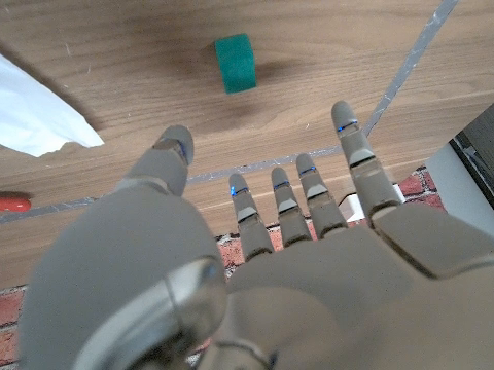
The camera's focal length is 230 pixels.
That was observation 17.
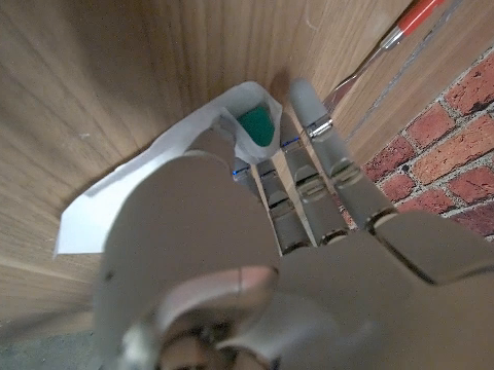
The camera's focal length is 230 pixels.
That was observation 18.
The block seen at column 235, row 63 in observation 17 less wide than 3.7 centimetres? yes
